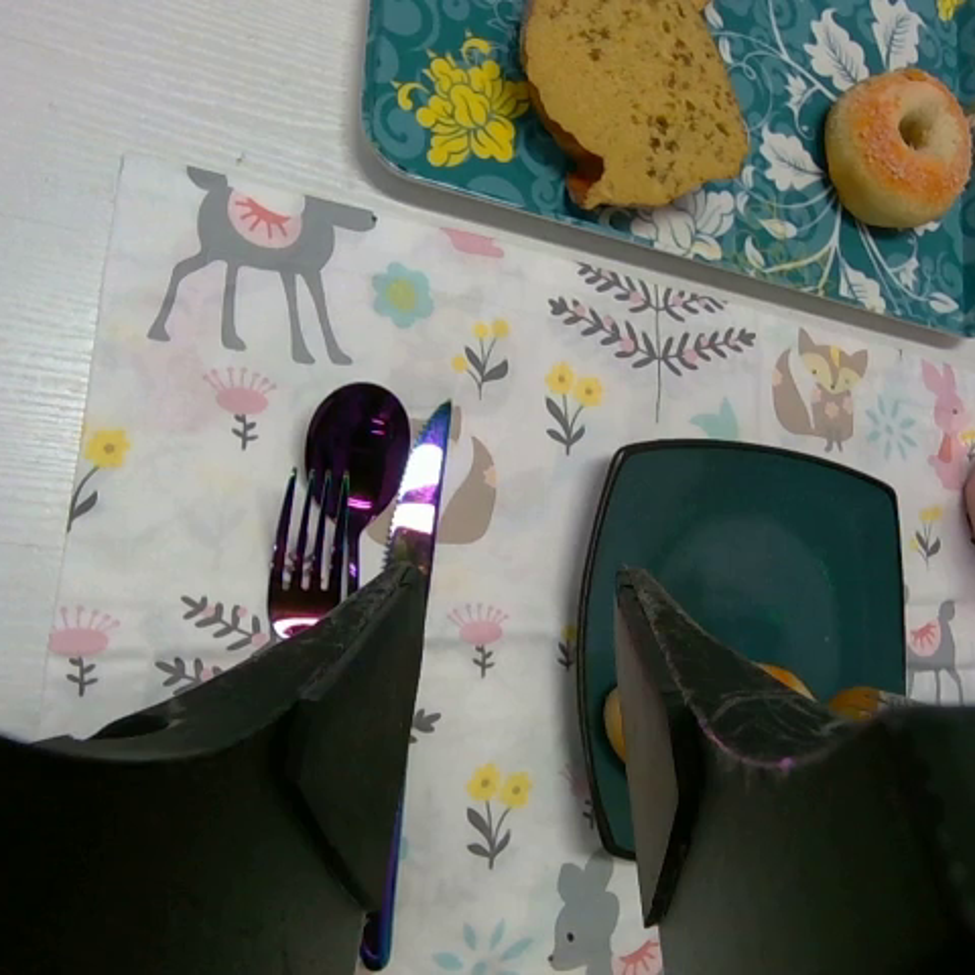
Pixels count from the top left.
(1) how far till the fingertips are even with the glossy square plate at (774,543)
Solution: 140 mm
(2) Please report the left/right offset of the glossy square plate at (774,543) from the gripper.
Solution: right by 113 mm
